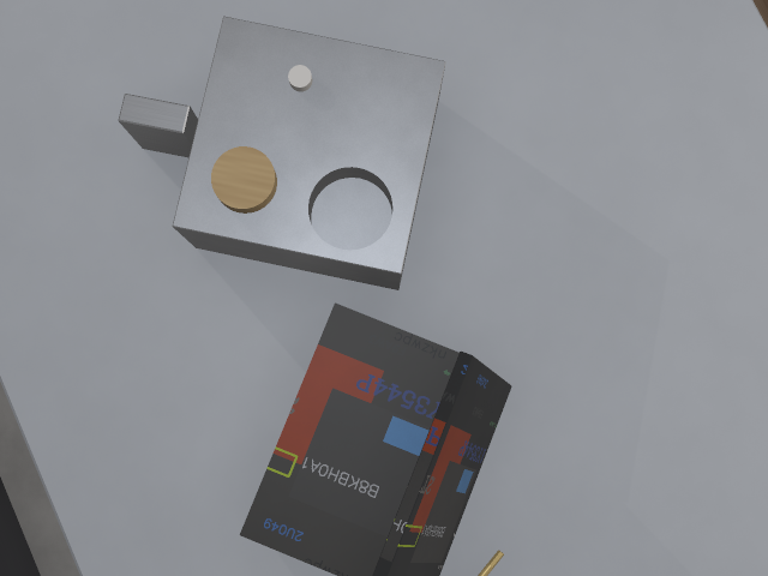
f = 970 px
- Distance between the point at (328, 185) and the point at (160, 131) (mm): 99 millimetres
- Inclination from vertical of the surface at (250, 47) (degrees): 90°
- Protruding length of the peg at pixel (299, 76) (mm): 7 millimetres
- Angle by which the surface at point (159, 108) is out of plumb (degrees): 89°
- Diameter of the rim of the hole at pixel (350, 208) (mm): 46 millimetres
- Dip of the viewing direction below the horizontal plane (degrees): 82°
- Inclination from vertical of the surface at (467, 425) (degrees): 21°
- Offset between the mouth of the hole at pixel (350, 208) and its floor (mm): 24 millimetres
